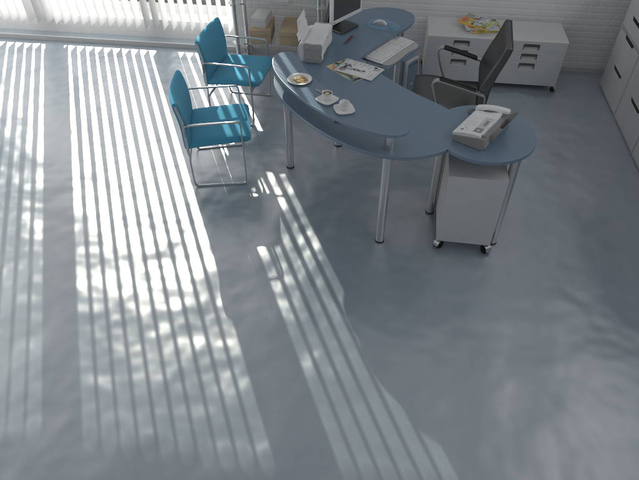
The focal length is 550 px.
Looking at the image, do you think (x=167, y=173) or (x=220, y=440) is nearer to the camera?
(x=220, y=440)

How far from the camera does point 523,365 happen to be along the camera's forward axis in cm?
307

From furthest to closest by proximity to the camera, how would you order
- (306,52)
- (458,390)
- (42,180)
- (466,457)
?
1. (42,180)
2. (306,52)
3. (458,390)
4. (466,457)

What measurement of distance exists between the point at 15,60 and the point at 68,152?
6.32 ft

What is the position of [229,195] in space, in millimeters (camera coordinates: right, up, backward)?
(-673, 328, -4128)

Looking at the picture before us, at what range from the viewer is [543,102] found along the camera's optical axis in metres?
5.08

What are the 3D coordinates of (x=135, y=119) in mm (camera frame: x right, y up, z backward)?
(-1626, 1059, -4878)

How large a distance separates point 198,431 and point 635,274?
2852mm

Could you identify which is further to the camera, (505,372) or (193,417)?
(505,372)

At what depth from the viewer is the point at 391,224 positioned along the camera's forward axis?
3.90 m

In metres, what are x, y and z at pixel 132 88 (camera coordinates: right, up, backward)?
(-1.78, 1.44, -5.27)

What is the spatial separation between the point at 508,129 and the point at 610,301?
123 centimetres

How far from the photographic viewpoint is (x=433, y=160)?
4.43 meters

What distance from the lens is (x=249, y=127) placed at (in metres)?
4.08

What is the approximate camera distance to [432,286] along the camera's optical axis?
11.4ft

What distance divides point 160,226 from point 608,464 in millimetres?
3028

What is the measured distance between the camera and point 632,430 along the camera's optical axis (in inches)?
110

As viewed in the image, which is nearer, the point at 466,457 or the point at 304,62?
the point at 466,457

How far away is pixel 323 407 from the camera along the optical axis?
2892 millimetres

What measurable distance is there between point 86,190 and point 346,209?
197 centimetres

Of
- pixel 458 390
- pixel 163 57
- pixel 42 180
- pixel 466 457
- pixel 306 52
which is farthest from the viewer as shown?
pixel 163 57

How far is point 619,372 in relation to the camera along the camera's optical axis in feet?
9.97

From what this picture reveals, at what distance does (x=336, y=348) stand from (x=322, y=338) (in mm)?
104
